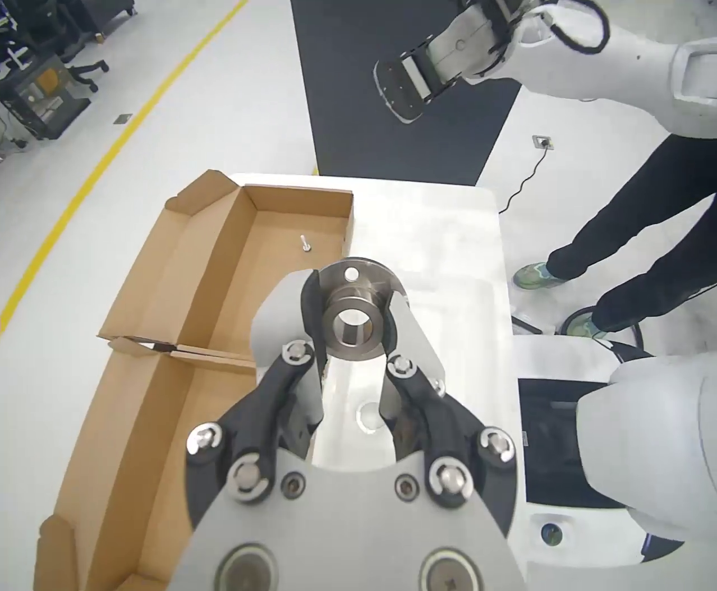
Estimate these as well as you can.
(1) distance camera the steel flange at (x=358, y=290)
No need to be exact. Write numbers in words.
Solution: Twelve centimetres.
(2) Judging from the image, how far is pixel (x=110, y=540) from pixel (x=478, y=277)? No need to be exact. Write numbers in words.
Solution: Sixty-five centimetres.
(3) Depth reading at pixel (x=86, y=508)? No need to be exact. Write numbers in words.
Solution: Thirty-four centimetres.
